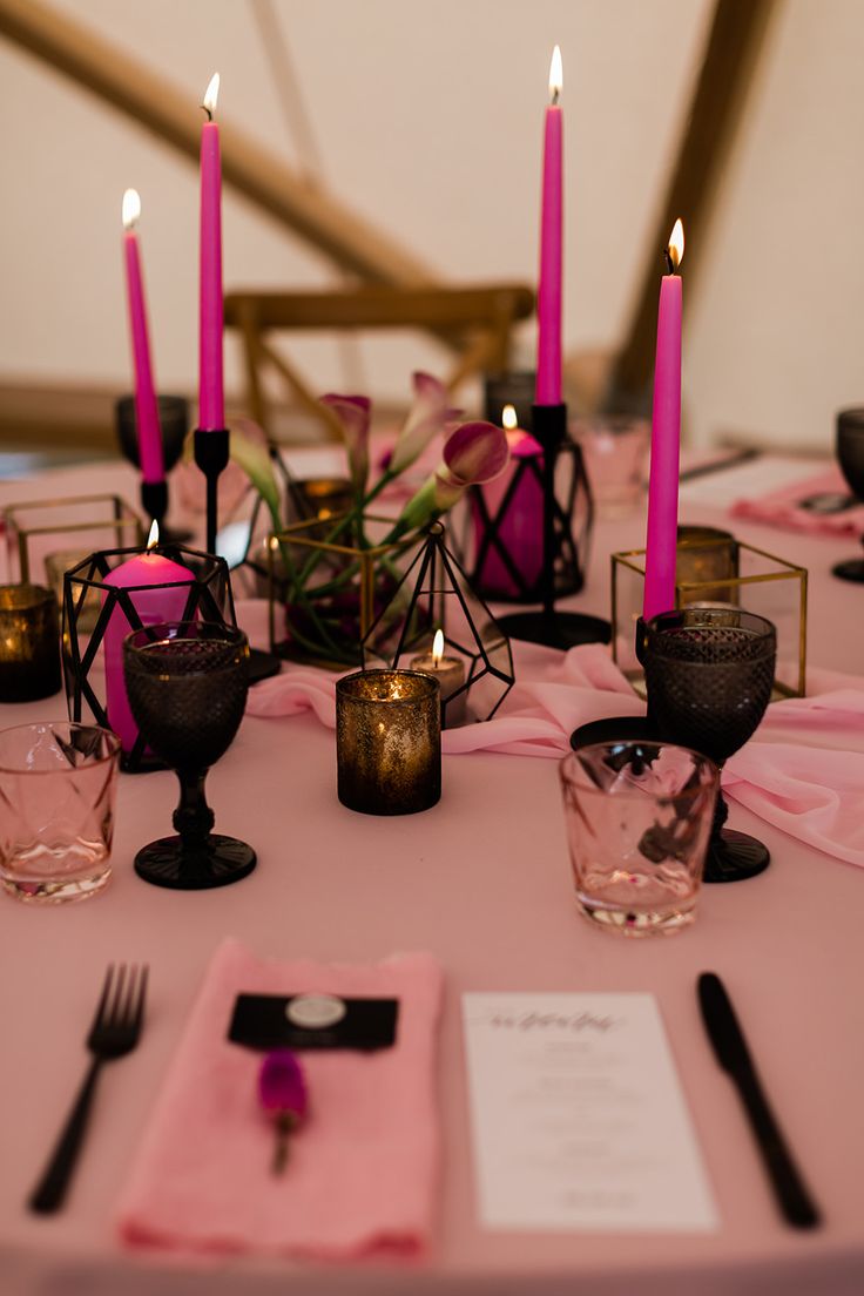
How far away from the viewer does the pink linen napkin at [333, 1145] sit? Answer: 1127 mm
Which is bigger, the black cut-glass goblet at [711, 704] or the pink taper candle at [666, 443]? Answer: the pink taper candle
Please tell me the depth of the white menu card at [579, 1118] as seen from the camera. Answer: 1158 mm
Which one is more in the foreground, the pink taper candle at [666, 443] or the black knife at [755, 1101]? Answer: the black knife
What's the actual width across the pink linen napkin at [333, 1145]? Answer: 170 mm
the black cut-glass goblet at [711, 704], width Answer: 78 mm
